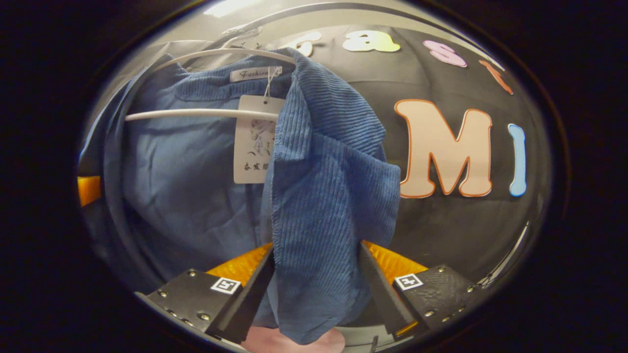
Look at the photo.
Query: Estimate how far from the lens pixel [372, 83] is. Use millimetres. Answer in JSON.
Result: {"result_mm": 390}
Query: From where this photo was taken, how far away is the paper tag @ [255, 147] in millimetres? Answer in JSON.
Result: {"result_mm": 113}
Query: Looking from the camera, how much further away is pixel [414, 94] than pixel [335, 297] in millimetres? Answer in JSON.
Result: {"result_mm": 235}
Query: For this image, determine the depth of the shirt @ [324, 196]. Use millimetres. Answer in JSON.
Result: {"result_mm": 106}
Query: depth from camera for pixel [321, 194]
Use millimetres. Answer in JSON.
Result: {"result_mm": 106}
Query: Distance, the paper tag @ [255, 147] to the shirt @ [324, 196] in millimetres? Answer in JSON.
Result: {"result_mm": 67}
